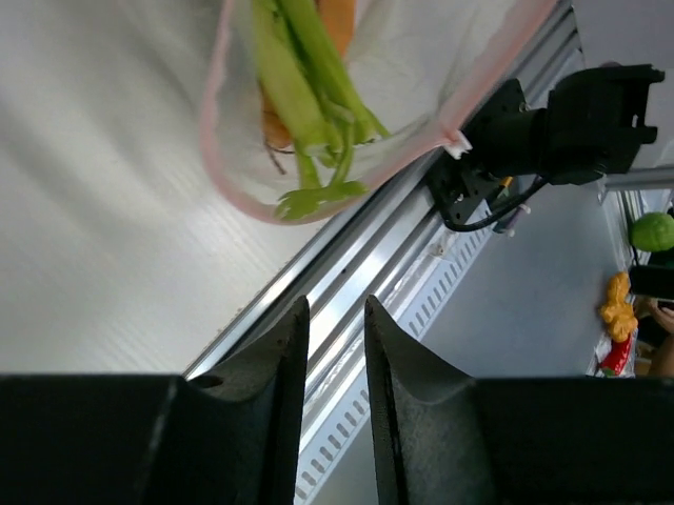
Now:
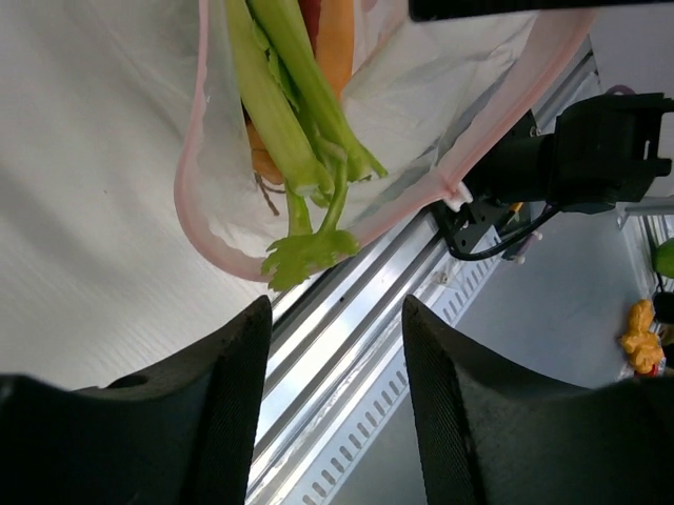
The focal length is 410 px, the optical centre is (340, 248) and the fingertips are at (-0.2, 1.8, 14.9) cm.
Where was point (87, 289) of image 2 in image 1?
[100, 256]
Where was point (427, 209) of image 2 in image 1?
[423, 182]
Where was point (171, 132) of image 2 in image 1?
[178, 91]
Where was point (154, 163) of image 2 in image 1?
[159, 118]
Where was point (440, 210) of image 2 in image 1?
[436, 184]
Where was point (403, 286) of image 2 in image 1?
[401, 259]
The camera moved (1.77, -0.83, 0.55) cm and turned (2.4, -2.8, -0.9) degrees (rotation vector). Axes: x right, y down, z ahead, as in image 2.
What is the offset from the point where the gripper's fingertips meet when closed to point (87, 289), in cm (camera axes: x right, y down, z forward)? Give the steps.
In image 1: (100, 256)
Lens distortion: small
Corrected for the turn = (100, 256) rotated by (-2.4, 2.8, 0.9) degrees = (126, 269)
Shift in x = 126 - 87 = 39 px
Pixels from centre = 126 - 340 = -214 px
Depth = (focal length * move right - pixels from centre * move ahead) / shift = (410 * 1.77 - (-214) * 0.55) / 39 = (725.7 - (-117.7)) / 39 = 843.4 / 39 = 21.6 cm
Right of the camera = (x - centre x) * depth / focal length = (87 - 340) * 21.6 / 410 = -13.3 cm
Down from the camera = (y - centre y) * depth / focal length = (289 - 248) * 21.6 / 410 = 2.2 cm
From the fingertips = (right, down, depth) - fingertips = (-13.3, 2.2, 21.6) - (-0.2, 1.8, 14.9) = (-13.1, 0.4, 6.7) cm
Between the fingers? no
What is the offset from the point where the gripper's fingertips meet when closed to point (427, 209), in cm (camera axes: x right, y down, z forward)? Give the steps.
In image 1: (423, 182)
Lens distortion: small, but the parallax is too slight for a reliable depth
Depth by eye ~ 38.2 cm
Right of the camera = (x - centre x) * depth / focal length = (427 - 340) * 38.2 / 410 = 8.1 cm
Down from the camera = (y - centre y) * depth / focal length = (209 - 248) * 38.2 / 410 = -3.6 cm
From the fingertips = (right, down, depth) - fingertips = (8.1, -3.6, 38.2) - (-0.2, 1.8, 14.9) = (8.3, -5.4, 23.3) cm
Between the fingers? no
